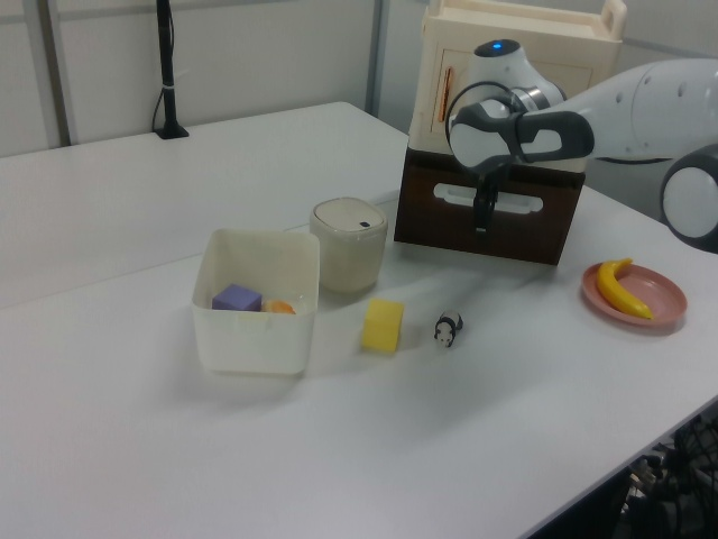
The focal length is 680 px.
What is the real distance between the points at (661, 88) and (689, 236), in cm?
17.6
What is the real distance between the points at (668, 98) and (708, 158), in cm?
11.1
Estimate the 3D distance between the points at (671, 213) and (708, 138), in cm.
9.8
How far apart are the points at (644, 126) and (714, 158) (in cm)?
12.9
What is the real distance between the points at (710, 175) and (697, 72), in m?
0.14
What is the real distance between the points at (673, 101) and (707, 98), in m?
0.04
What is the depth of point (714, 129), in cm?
68.7
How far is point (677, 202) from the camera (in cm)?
65.6
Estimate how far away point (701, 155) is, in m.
0.64
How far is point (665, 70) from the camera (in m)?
0.74
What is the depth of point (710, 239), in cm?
64.1
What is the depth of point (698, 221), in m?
0.64
